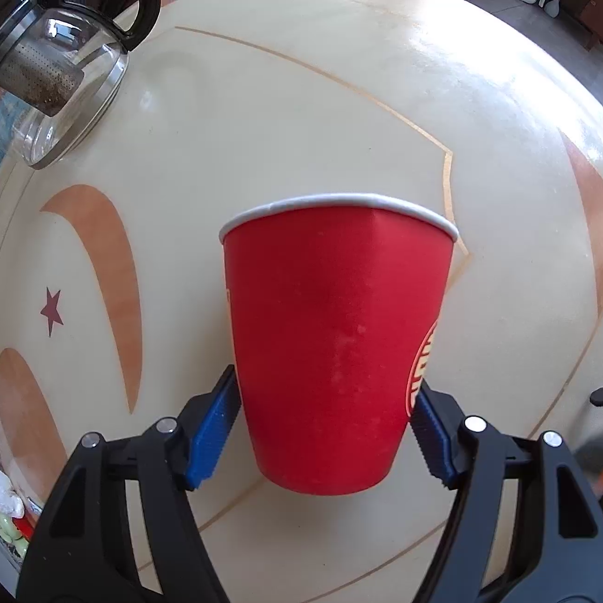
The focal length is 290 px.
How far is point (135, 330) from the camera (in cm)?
14.4
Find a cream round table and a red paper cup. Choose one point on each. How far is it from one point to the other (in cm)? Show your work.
Cream round table: pixel (323, 116), depth ≈ 14.5 cm
Red paper cup: pixel (333, 348), depth ≈ 7.1 cm
Gap in the image plane ≈ 12.0 cm
Depth gap = 14.5 − 7.1 = 7.4 cm
Straight-line distance = √(gap in the image plane² + depth gap²) = √(12.0² + 7.4²) = 14.1 cm
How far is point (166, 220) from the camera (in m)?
0.15
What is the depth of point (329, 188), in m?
0.14
